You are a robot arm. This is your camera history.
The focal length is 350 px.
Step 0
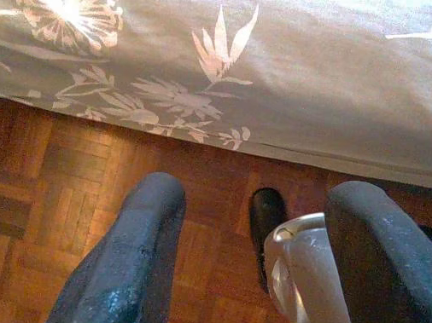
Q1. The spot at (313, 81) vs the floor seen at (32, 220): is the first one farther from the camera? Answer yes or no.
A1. no

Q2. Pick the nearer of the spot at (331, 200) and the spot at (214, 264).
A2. spot at (331, 200)

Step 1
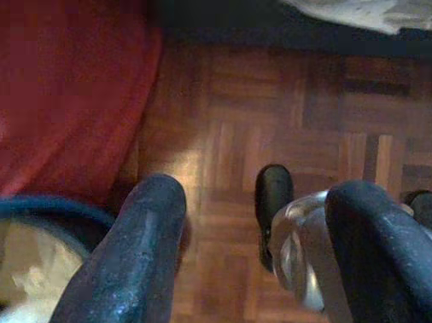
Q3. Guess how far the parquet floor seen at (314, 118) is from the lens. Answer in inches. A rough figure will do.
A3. 25

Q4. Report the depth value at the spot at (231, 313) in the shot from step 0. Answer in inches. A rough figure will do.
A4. 27

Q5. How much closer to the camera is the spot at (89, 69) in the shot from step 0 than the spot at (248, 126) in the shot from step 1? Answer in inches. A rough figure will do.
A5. 14

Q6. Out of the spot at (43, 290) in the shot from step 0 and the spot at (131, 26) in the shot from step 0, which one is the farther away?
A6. spot at (43, 290) in the shot from step 0

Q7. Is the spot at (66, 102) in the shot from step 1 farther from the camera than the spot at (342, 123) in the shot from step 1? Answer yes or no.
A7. no

